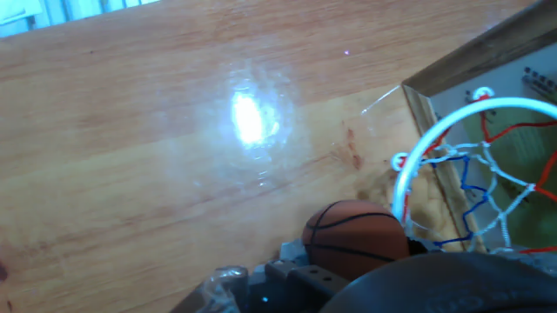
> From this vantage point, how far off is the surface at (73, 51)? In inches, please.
18.9 in
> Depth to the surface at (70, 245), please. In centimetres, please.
48.0 cm
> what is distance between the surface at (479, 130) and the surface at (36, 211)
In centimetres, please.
50.2 cm
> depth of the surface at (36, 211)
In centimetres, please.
47.9 cm
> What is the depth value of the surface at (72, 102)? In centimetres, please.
47.9 cm
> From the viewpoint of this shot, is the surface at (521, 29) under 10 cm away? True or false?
false
